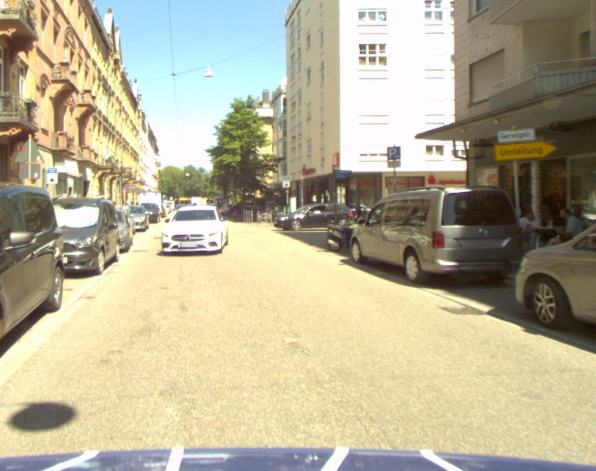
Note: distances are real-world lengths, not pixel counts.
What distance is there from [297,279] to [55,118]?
18.8m

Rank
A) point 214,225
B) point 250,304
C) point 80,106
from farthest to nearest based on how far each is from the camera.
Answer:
point 80,106 > point 214,225 > point 250,304

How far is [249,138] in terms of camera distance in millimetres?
51233

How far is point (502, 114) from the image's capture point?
1316cm

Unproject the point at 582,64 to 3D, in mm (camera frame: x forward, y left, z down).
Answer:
(14784, -7098, -4530)

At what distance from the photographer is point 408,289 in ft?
34.0

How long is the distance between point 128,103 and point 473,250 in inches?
2117

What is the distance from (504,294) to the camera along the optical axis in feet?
33.6

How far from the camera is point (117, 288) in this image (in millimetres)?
9042

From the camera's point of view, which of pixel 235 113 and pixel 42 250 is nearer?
pixel 42 250

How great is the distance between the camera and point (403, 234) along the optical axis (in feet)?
34.8

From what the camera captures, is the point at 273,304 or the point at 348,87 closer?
the point at 273,304

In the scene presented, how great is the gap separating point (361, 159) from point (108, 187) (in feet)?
71.2

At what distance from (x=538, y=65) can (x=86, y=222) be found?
12399mm

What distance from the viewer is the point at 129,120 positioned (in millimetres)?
55972

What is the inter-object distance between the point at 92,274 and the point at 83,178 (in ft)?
73.1

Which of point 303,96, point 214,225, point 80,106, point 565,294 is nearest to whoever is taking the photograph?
point 565,294

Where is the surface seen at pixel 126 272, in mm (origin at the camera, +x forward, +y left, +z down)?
(11247, 4219, 919)

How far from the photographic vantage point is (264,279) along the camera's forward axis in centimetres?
1078

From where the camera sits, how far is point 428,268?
31.7 ft

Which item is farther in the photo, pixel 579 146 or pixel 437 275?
pixel 579 146

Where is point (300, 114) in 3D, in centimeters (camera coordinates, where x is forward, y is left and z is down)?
(4107, 27, -1010)

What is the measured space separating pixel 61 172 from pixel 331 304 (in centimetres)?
1886
